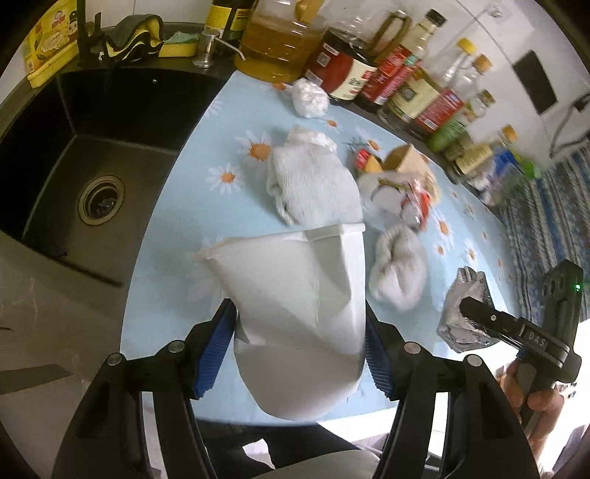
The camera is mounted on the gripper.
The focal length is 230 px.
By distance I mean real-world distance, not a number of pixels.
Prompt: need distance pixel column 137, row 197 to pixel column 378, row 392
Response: 479 mm

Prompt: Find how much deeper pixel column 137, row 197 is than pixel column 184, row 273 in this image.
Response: 183 mm

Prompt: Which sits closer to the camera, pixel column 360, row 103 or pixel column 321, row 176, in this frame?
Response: pixel column 321, row 176

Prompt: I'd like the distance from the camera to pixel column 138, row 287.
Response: 143 mm

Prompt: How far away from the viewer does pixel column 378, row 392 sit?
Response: 189 mm

